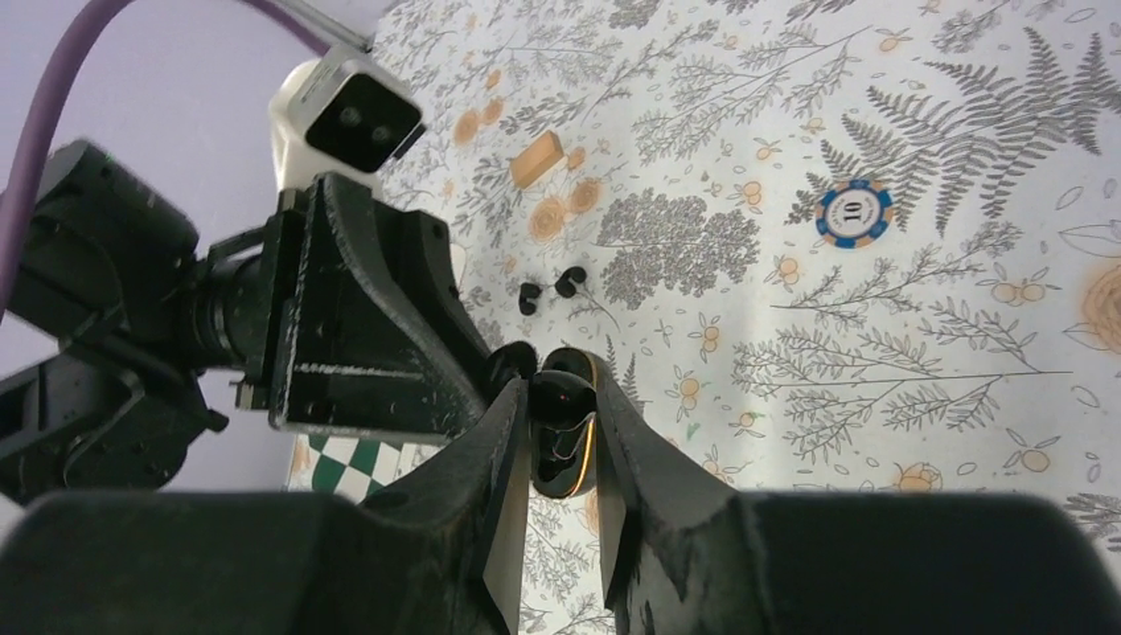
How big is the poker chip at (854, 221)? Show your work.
True size ~ 3.9 cm
Endpoints: (854, 180), (854, 248)
Size in pixels = 248 - 180 = 68 px
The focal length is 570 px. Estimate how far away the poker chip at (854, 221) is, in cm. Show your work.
Distance from the camera = focal length * true size / size in pixels = 570 * 3.9 / 68 = 32.7 cm
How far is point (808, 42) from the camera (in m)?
0.361
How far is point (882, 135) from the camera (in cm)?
31.9
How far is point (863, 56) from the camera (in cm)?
33.5
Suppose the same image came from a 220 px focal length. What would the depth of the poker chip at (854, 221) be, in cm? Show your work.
Distance from the camera = focal length * true size / size in pixels = 220 * 3.9 / 68 = 12.6 cm
